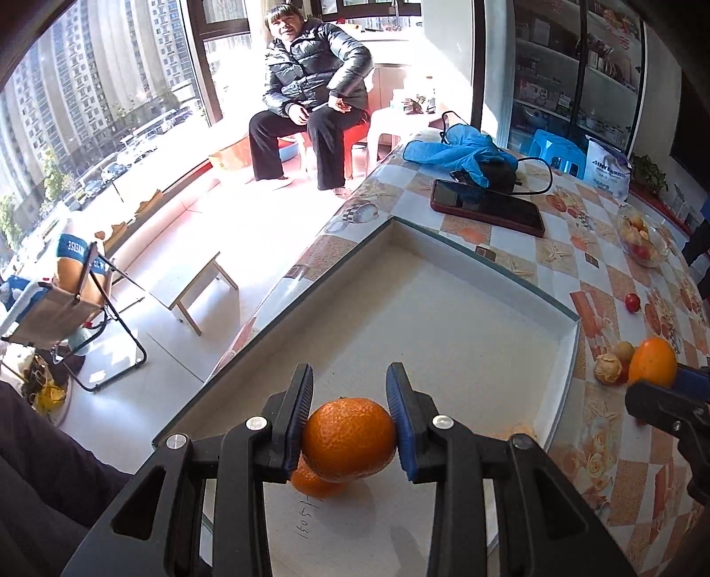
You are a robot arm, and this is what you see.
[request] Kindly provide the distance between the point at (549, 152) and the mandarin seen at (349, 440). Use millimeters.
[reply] 1514 millimeters
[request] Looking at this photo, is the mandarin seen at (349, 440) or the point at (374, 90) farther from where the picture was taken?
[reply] the point at (374, 90)
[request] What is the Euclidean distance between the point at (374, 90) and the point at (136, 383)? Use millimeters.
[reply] 1889 millimeters
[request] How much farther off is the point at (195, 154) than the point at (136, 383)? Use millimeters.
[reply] 726 millimeters
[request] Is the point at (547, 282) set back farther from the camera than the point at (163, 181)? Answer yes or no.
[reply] no
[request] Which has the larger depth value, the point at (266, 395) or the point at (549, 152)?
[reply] the point at (549, 152)
